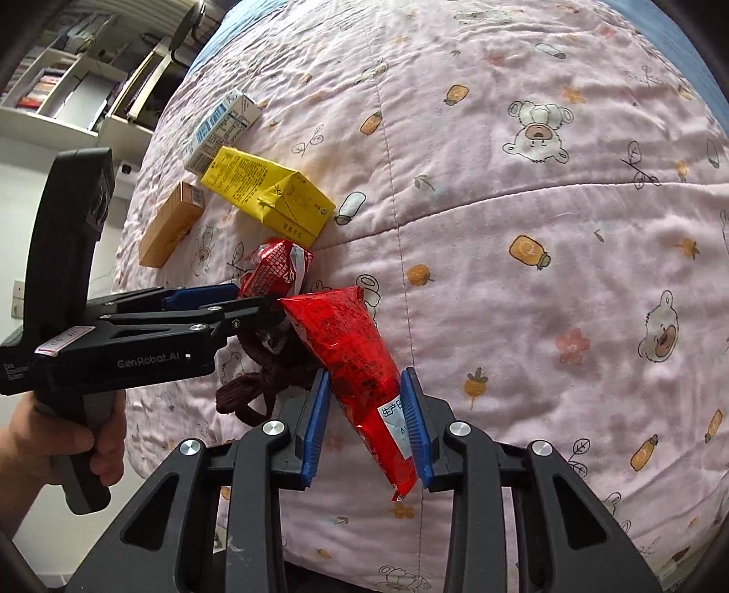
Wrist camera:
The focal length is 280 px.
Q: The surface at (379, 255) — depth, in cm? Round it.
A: approximately 17 cm
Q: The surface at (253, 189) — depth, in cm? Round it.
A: approximately 16 cm
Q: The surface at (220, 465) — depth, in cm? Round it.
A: approximately 6 cm
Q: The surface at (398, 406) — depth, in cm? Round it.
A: approximately 12 cm
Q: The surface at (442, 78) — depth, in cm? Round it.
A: approximately 16 cm
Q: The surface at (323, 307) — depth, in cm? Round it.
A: approximately 13 cm
